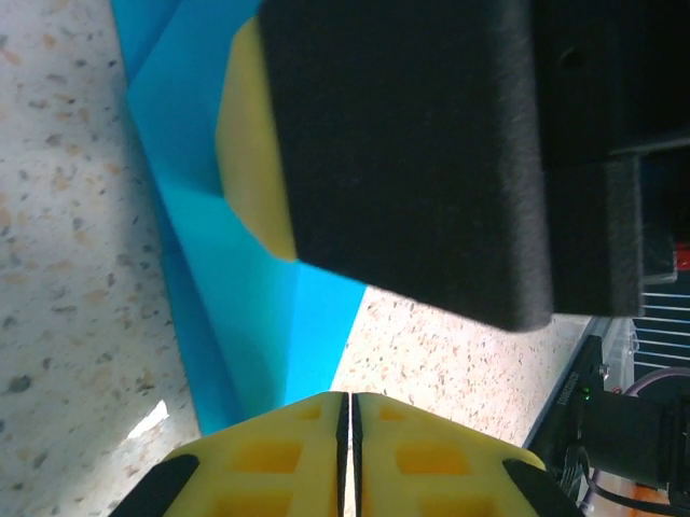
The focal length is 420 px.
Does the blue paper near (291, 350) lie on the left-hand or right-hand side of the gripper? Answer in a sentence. Relative to the gripper, the blue paper near (291, 350) is on the left.
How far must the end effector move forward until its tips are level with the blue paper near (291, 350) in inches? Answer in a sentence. The approach-axis offset between the TCP and the blue paper near (291, 350) is 1.1 inches.
